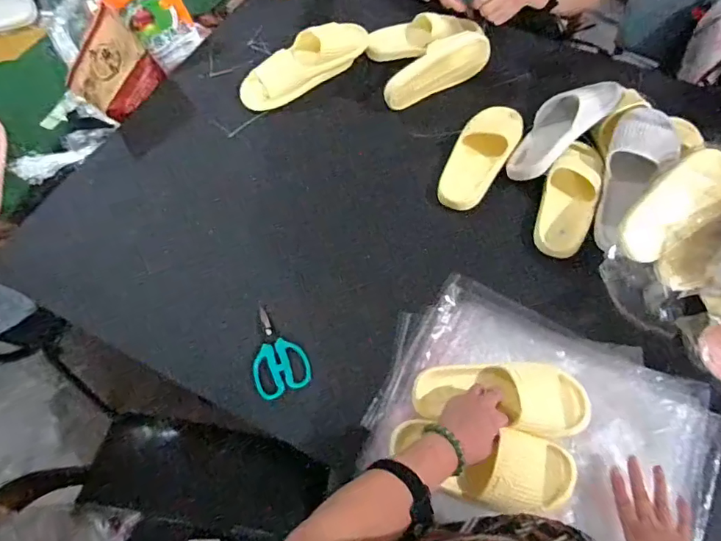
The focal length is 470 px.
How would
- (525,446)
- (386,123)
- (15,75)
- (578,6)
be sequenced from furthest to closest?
(15,75)
(578,6)
(386,123)
(525,446)

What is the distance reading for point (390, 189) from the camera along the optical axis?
0.875m

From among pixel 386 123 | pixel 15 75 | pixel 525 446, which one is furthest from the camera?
pixel 15 75

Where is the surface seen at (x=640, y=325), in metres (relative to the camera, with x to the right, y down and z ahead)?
(0.434, 0.086, 0.694)

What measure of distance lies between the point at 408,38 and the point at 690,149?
1.959 ft

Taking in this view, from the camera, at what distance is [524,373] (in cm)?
66.5

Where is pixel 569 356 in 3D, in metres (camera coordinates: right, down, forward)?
(0.323, 0.131, 0.700)

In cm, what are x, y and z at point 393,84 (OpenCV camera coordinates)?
(6.8, -36.7, 93.3)

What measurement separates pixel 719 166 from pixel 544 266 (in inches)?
12.34

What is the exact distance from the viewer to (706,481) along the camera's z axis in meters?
0.607

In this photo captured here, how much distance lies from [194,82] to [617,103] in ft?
2.889

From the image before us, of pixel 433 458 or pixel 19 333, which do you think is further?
pixel 19 333

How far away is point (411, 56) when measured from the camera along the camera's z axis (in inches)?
39.60

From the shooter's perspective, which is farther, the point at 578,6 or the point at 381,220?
the point at 578,6

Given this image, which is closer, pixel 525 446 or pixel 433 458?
pixel 433 458

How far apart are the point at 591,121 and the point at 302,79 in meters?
0.565

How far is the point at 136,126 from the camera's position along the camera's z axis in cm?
102.4

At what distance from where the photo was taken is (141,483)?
1.066 metres

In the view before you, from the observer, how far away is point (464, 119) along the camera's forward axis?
3.089 ft

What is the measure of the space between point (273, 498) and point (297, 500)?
5.1 centimetres

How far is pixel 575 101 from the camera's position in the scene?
32.19 inches

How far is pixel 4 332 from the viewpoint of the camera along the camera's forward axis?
1.150 metres

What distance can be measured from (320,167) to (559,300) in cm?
49.8
